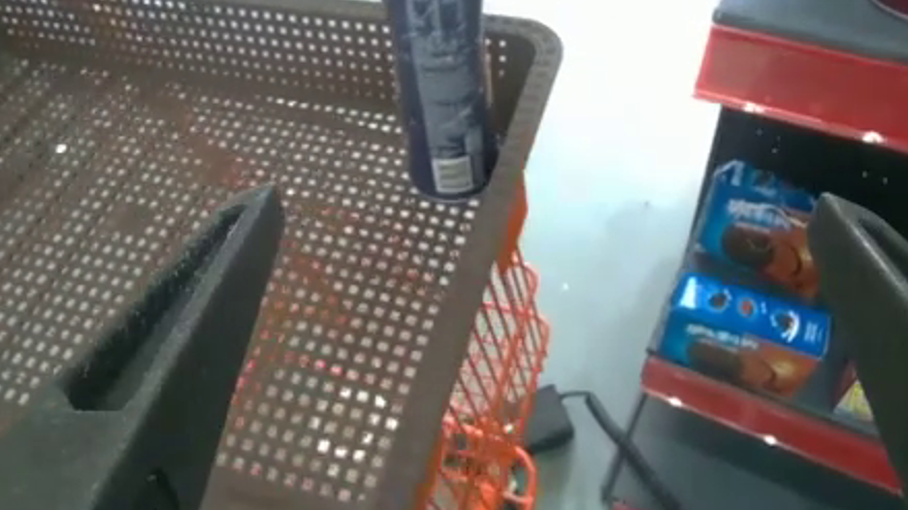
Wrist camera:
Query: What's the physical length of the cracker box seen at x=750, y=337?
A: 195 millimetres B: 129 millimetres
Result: B
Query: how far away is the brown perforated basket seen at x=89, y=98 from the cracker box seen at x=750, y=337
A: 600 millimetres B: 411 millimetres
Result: A
